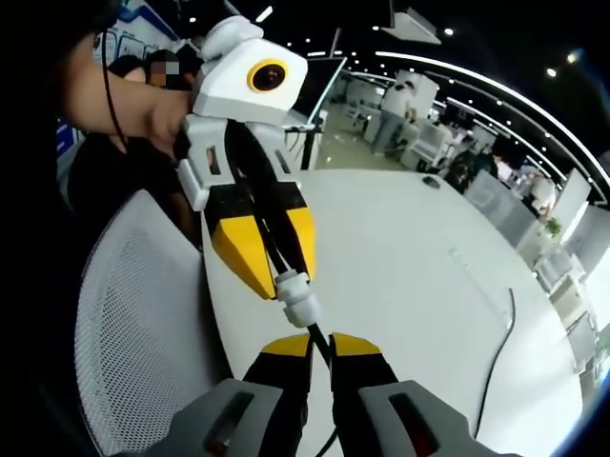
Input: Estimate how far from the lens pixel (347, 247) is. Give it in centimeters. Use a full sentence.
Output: The range from the camera to pixel (347, 247) is 41 cm.
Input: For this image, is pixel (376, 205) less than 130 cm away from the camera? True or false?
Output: True.
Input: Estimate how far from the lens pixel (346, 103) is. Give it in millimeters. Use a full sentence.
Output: Along the camera's viewing axis, pixel (346, 103) is 4382 mm out.
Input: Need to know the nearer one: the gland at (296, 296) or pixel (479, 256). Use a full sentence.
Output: Of pixel (479, 256) and the gland at (296, 296), the one nearer the lens is the gland at (296, 296).
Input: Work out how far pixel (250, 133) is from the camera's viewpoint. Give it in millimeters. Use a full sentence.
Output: Pixel (250, 133) lies at roughly 128 mm from the camera.
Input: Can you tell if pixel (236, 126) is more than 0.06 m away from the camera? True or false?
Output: True.
